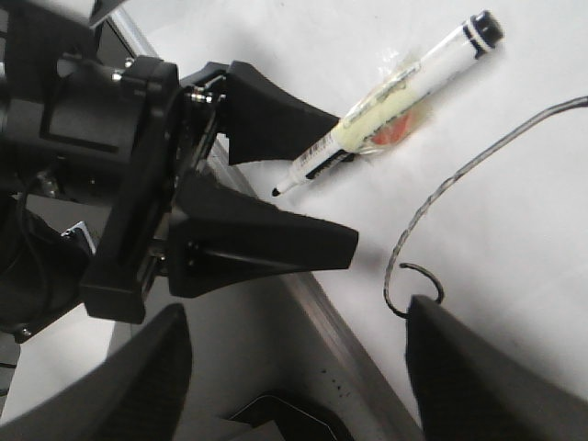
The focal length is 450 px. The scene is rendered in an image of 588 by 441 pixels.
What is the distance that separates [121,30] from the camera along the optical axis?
1.480 ft

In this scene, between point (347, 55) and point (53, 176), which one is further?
point (347, 55)

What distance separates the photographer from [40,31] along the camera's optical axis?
157 mm

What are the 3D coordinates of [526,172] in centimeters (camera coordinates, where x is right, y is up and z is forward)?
(9.3, 1.6, 18.4)

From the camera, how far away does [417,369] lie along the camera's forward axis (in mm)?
106

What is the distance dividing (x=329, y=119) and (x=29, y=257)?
235 mm

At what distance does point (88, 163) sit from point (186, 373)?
0.10 meters

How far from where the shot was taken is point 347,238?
174mm

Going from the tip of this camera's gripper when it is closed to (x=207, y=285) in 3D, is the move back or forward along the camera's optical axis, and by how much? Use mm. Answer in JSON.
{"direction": "forward", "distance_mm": 57}

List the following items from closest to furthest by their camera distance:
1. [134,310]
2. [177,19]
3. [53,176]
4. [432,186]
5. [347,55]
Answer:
[134,310]
[53,176]
[432,186]
[347,55]
[177,19]

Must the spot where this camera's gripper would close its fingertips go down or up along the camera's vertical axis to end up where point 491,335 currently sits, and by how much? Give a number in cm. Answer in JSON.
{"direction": "down", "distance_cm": 2.2}

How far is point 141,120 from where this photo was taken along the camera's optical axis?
0.17 meters

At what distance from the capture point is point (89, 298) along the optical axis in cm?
14.4

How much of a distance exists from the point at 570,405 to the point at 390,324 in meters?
0.17

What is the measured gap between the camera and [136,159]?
0.16 metres

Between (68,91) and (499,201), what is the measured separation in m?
0.18

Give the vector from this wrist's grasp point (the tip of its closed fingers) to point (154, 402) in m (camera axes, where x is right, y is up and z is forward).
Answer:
(-0.029, -0.006, -0.028)

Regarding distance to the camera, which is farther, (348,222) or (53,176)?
(348,222)

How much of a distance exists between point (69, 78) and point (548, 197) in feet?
0.62

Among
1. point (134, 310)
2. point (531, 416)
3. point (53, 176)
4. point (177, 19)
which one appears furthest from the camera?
point (177, 19)

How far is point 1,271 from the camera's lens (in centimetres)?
30.8

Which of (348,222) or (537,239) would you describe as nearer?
(537,239)

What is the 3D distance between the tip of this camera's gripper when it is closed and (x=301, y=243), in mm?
57

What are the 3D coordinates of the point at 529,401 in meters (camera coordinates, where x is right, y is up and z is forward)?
(0.035, -0.029, 0.068)

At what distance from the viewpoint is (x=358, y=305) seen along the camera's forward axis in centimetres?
24.7

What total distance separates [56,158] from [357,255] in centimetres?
15.2

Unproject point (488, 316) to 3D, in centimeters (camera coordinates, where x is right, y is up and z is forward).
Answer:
(8.3, -4.6, 19.7)
